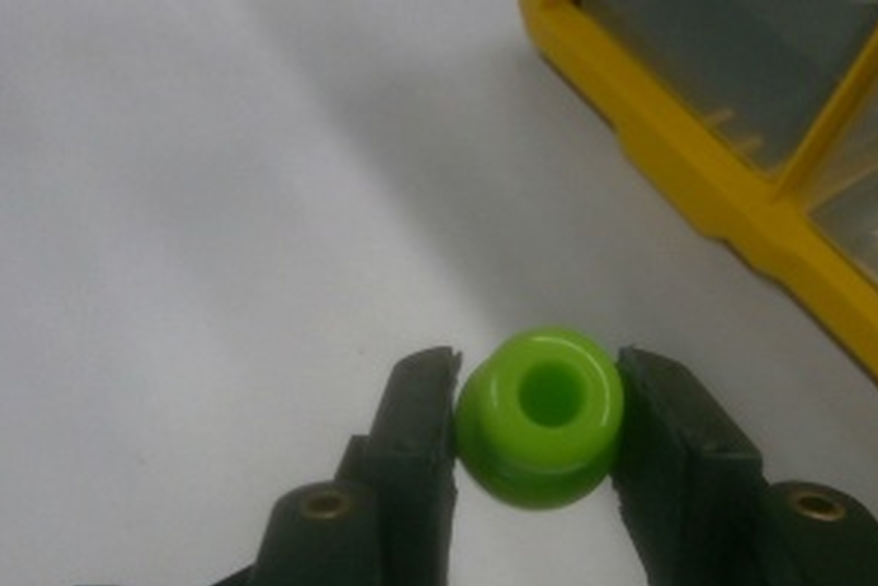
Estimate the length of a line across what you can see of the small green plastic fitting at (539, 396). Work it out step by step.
True size ~ 2.5 cm
Edges: (539, 329), (539, 507)
Size in pixels = 507 - 329 = 178 px
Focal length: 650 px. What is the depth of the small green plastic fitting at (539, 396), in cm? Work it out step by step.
Distance = focal length * true size / size in pixels = 650 * 2.5 / 178 = 9.1 cm
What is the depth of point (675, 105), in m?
0.23
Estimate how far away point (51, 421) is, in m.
0.19
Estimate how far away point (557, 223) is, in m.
0.23
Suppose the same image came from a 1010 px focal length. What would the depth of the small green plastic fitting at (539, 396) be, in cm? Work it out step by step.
Distance = focal length * true size / size in pixels = 1010 * 2.5 / 178 = 14.2 cm
